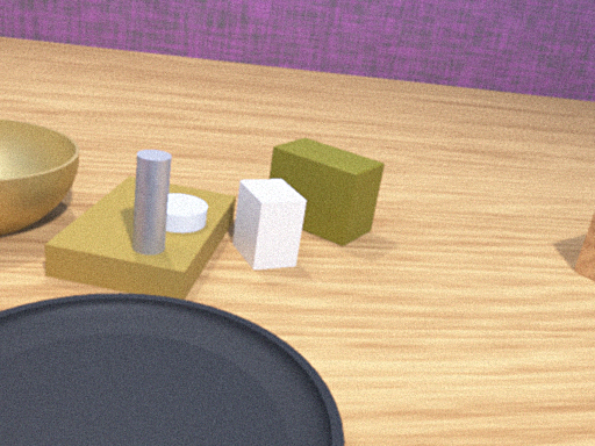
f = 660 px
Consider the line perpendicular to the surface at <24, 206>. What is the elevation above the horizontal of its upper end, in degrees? 21 deg
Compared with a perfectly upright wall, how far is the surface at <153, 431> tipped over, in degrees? 90 deg
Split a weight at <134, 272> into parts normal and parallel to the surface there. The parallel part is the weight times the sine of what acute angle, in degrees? 90 deg
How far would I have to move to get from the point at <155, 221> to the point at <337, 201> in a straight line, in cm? 13.6cm
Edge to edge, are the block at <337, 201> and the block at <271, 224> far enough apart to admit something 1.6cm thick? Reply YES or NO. YES
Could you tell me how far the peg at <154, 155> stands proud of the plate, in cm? 5.3cm
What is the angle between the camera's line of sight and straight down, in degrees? 67 deg
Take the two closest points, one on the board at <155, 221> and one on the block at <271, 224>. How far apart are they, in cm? 0.8cm
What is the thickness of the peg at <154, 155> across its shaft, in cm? 1.7cm
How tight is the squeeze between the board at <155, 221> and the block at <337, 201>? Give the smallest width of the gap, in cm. 2.7cm
